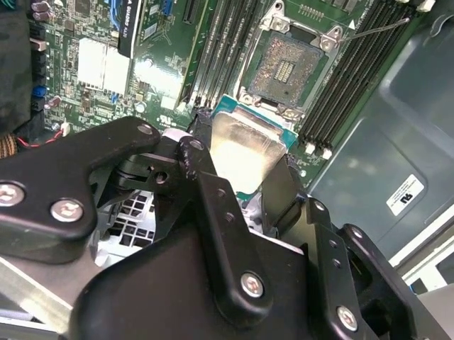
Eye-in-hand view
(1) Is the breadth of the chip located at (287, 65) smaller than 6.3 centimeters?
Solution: Yes
